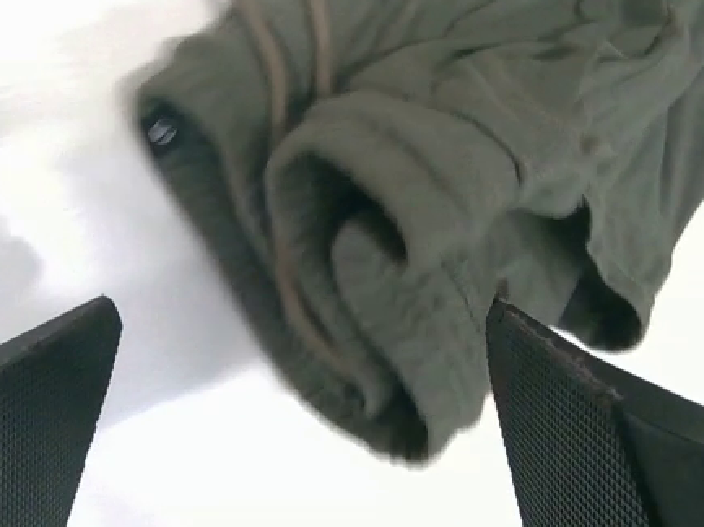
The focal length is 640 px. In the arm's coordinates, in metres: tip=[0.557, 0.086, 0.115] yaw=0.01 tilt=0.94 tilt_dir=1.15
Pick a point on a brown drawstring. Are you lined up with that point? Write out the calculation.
Brown drawstring: at (296, 313)
Going straight down, the gripper lands at: (174, 263)
Gap right in the image: about 0.036 m
Gap up in the image: about -0.016 m
Image right, in the arm's axes = (cos(yaw), sin(yaw)) = (cos(0.01), sin(0.01)) = (1.000, 0.010)
Image up, in the arm's axes = (-sin(yaw), cos(yaw)) = (-0.010, 1.000)
Move = gap right * image right + gap up * image up = 0.036 * (1.000, 0.010) + (-0.016) * (-0.010, 1.000) = (0.036, -0.016) m
New position = tip + move = (0.557, 0.086) + (0.036, -0.016) = (0.593, 0.070) m
Length of the move = sqrt(0.036^2 + (-0.016)^2) = 0.039 m
Lined up (within 0.02 m)? 0.039 >= 0.02, so no
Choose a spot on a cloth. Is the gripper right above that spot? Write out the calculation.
Cloth: at (488, 85)
Going straight down, the gripper lands at: (174, 263)
Gap right in the image: about 0.089 m
Gap up in the image: about 0.064 m
Image right, in the arm's axes = (cos(yaw), sin(yaw)) = (cos(0.01), sin(0.01)) = (1.000, 0.010)
Image up, in the arm's axes = (-sin(yaw), cos(yaw)) = (-0.010, 1.000)
Move = gap right * image right + gap up * image up = 0.089 * (1.000, 0.010) + 0.064 * (-0.010, 1.000) = (0.088, 0.065) m
New position = tip + move = (0.557, 0.086) + (0.088, 0.065) = (0.645, 0.151) m
Length of the move = sqrt(0.088^2 + 0.065^2) = 0.109 m
Lined up (within 0.02 m)? 0.109 >= 0.02, so no
